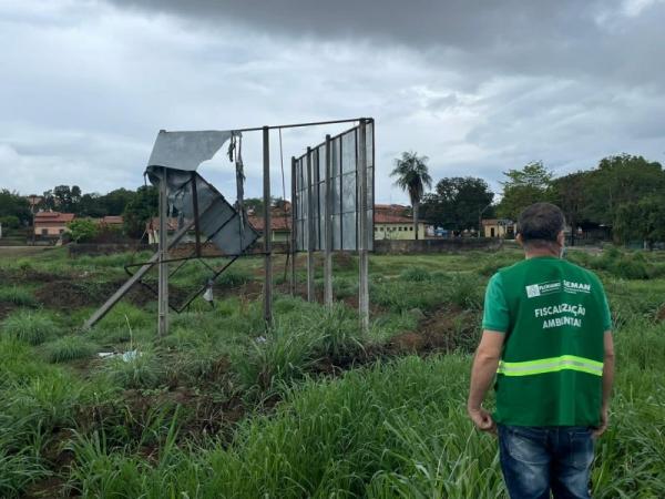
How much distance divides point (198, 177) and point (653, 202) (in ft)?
160

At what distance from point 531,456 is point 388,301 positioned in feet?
31.9

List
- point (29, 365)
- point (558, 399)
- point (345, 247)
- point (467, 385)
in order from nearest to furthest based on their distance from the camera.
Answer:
point (558, 399) < point (467, 385) < point (29, 365) < point (345, 247)

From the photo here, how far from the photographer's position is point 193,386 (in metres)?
5.66

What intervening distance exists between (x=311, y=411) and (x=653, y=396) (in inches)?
94.1

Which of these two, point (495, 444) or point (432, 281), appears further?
point (432, 281)

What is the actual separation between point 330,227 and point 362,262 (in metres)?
1.43

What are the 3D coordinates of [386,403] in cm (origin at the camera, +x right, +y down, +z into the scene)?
(39, 111, 451)

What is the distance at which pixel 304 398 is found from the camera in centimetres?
430

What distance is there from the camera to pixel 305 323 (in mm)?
6680

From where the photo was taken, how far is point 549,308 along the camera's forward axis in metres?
2.65

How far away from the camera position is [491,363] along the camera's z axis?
106 inches

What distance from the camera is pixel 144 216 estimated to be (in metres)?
54.4

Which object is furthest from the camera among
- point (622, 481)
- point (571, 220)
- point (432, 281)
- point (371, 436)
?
point (571, 220)

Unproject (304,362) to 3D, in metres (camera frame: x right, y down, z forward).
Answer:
(-0.26, 1.05, 5.83)

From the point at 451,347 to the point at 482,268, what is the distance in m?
15.7

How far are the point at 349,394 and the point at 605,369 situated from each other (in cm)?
193

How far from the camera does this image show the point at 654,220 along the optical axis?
48.2 m

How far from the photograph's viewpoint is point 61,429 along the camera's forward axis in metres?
4.54

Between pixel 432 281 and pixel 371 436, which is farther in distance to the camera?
pixel 432 281

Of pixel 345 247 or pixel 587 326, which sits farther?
pixel 345 247

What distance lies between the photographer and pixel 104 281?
16.8 m

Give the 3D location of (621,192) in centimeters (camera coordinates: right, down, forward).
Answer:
(2842, -562, 6153)
